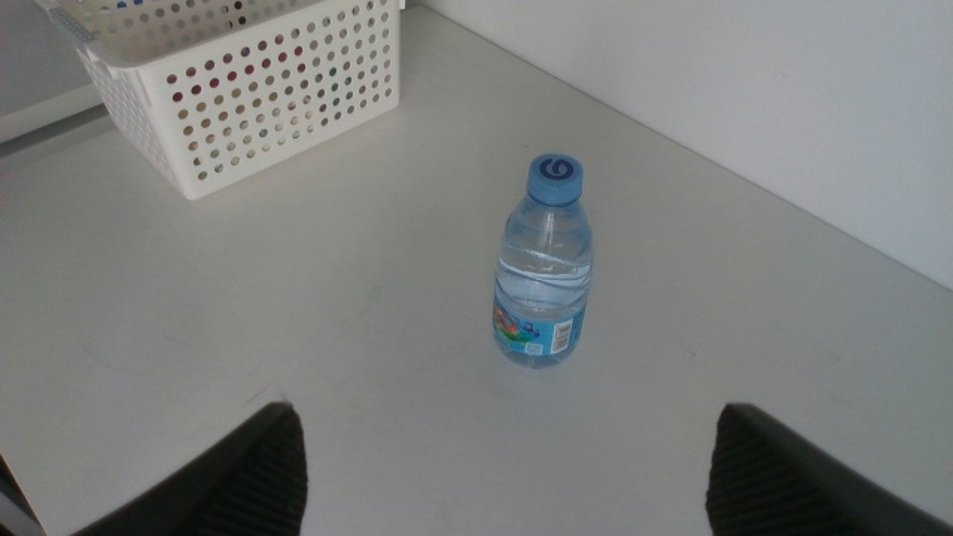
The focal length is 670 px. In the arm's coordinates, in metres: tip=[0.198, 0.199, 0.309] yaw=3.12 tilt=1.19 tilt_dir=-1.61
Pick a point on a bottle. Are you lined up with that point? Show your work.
Bottle: at (544, 265)
Spot straight below the gripper: below the picture
Error right in the picture: about 0.040 m
Error up in the picture: about 0.235 m
Picture right, in the arm's axes = (cos(yaw), sin(yaw)) = (cos(3.12), sin(3.12)) = (-1.000, 0.022)
Picture up, in the arm's axes = (-sin(yaw), cos(yaw)) = (-0.022, -1.000)
Move = error right * picture right + error up * picture up = 0.040 * (-1.000, 0.022) + 0.235 * (-0.022, -1.000) = (-0.045, -0.234) m
Target = tip + move = (0.198, 0.199) + (-0.045, -0.234) = (0.153, -0.035) m
Length of the move = sqrt((-0.045)^2 + (-0.234)^2) = 0.238 m
Lined up (within 0.02 m)? 0.238 >= 0.02, so no
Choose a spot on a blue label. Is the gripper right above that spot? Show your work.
Blue label: at (533, 337)
Spot straight below the gripper: below the picture
Error right in the picture: about 0.040 m
Error up in the picture: about 0.235 m
Picture right, in the arm's axes = (cos(yaw), sin(yaw)) = (cos(3.12), sin(3.12)) = (-1.000, 0.022)
Picture up, in the arm's axes = (-sin(yaw), cos(yaw)) = (-0.022, -1.000)
Move = error right * picture right + error up * picture up = 0.040 * (-1.000, 0.022) + 0.235 * (-0.022, -1.000) = (-0.045, -0.234) m
Target = tip + move = (0.198, 0.199) + (-0.045, -0.234) = (0.153, -0.035) m
Length of the move = sqrt((-0.045)^2 + (-0.234)^2) = 0.238 m
Lined up (within 0.02 m)? 0.238 >= 0.02, so no
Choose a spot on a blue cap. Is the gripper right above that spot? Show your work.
Blue cap: at (554, 185)
Spot straight below the gripper: below the picture
Error right in the picture: about 0.041 m
Error up in the picture: about 0.241 m
Picture right, in the arm's axes = (cos(yaw), sin(yaw)) = (cos(3.12), sin(3.12)) = (-1.000, 0.022)
Picture up, in the arm's axes = (-sin(yaw), cos(yaw)) = (-0.022, -1.000)
Move = error right * picture right + error up * picture up = 0.041 * (-1.000, 0.022) + 0.241 * (-0.022, -1.000) = (-0.046, -0.240) m
Target = tip + move = (0.198, 0.199) + (-0.046, -0.240) = (0.152, -0.041) m
Length of the move = sqrt((-0.046)^2 + (-0.240)^2) = 0.244 m
Lined up (within 0.02 m)? 0.244 >= 0.02, so no
